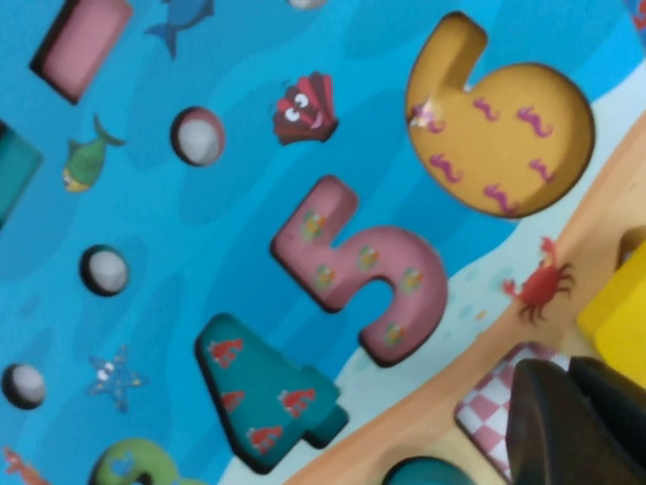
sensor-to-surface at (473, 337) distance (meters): 0.126
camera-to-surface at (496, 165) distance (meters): 0.119
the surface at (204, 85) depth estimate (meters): 0.124
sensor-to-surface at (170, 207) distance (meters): 0.131
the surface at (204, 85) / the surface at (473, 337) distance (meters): 0.075
